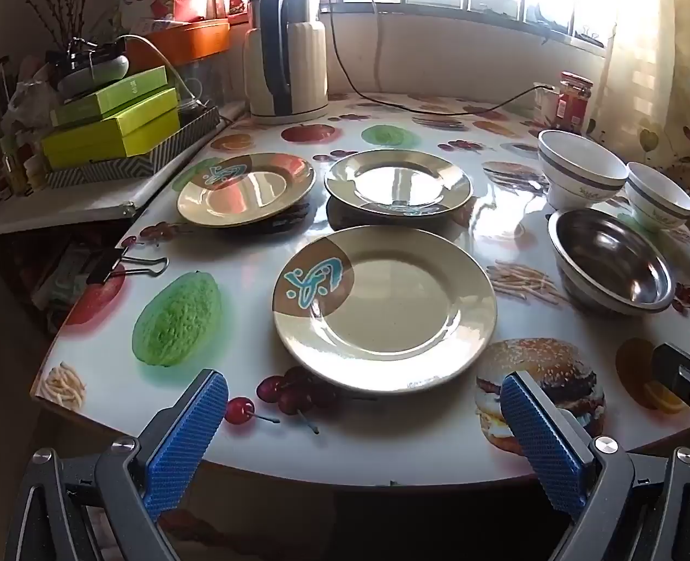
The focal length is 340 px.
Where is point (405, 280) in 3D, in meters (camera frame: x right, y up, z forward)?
(0.044, 0.000, 0.240)

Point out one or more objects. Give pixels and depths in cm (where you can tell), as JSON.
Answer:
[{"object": "kettle", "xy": [287, 57]}, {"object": "steel bowl", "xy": [612, 262], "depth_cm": 23.4}, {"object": "red jar", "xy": [574, 101], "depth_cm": 43.5}]

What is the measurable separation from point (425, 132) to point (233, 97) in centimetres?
51.2

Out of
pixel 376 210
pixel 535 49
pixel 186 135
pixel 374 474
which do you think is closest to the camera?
pixel 374 474

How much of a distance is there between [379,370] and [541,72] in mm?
810

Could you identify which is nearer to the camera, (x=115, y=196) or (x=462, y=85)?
(x=115, y=196)

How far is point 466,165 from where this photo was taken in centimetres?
38.4

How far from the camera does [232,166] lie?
1.200ft

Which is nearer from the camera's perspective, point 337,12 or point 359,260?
point 359,260

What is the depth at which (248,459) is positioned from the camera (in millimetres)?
153

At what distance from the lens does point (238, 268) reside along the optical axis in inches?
10.25

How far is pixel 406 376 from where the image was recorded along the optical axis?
17.7 cm

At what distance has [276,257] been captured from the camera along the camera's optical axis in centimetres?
26.8

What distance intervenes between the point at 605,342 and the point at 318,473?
0.703 ft

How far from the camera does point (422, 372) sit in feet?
0.581

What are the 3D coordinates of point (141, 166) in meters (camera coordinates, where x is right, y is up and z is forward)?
(-0.300, 0.165, 0.404)

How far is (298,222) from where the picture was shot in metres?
0.302

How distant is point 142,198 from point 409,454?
432 millimetres
